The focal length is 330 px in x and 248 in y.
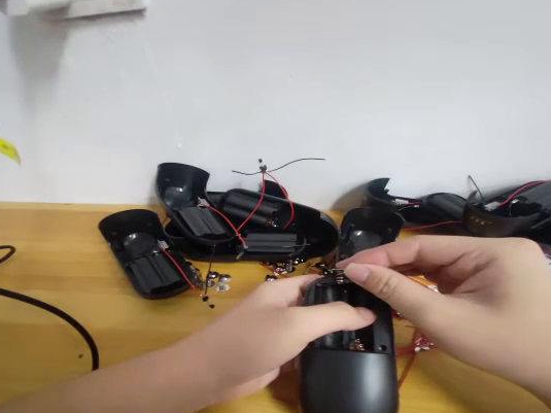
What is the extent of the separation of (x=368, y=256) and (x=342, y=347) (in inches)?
3.19

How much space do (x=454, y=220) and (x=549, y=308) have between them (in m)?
0.234

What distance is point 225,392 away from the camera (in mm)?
165

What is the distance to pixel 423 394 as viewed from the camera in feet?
0.693

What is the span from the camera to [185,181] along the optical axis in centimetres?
38.4

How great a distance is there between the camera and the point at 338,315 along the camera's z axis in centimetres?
17.5

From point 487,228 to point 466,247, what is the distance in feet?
0.619

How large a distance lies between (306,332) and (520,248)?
117 mm

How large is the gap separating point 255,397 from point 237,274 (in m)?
0.150

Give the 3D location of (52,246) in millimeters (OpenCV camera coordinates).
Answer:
(-256, 59, 358)

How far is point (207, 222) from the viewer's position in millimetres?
327

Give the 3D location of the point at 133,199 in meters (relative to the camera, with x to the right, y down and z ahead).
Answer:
(-0.186, -0.012, 0.435)

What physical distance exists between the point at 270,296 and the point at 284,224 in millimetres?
159

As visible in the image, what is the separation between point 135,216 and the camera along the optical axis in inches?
13.26

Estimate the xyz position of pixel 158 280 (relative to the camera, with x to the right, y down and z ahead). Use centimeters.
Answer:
(-10.4, 8.6, 27.6)

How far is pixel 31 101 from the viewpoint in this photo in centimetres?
34.1

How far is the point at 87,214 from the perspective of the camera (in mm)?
423

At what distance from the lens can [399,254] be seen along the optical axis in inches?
7.70
